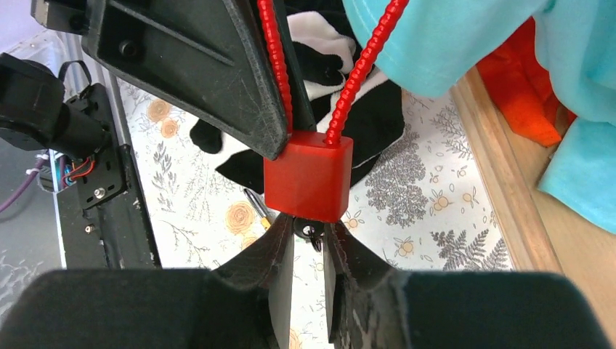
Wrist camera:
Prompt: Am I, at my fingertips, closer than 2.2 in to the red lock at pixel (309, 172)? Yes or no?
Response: yes

